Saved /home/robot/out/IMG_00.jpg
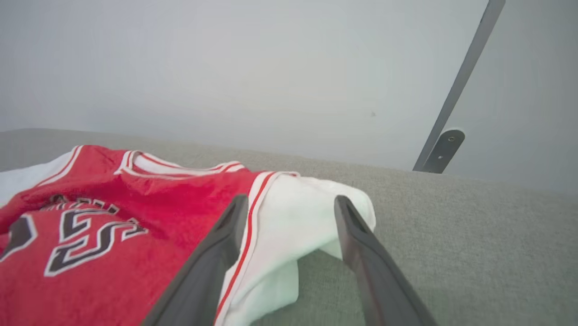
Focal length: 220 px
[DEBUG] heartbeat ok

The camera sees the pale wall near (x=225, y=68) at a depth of 37.4cm.
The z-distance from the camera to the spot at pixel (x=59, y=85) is 45.0cm.
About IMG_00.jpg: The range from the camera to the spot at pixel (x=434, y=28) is 29.3cm.
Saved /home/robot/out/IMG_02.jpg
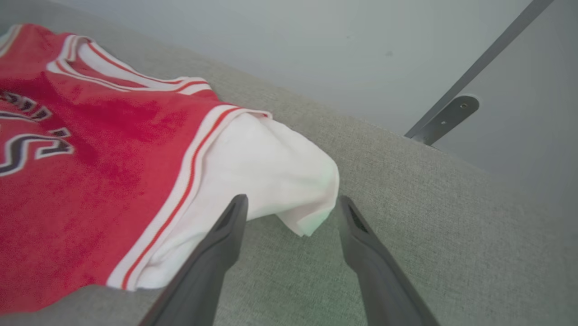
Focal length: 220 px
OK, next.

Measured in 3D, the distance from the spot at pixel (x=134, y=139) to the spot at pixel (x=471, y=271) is 29.3cm.
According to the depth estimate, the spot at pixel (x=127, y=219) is 14.7cm from the camera.
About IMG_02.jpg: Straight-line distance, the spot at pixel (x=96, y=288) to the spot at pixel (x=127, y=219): 4.8cm.
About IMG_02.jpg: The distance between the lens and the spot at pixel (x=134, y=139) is 17.1cm.
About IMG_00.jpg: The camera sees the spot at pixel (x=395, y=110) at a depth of 38.4cm.
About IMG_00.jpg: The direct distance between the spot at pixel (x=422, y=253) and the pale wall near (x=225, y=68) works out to 37.2cm.
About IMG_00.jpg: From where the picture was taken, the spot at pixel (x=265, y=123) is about 44.3cm away.
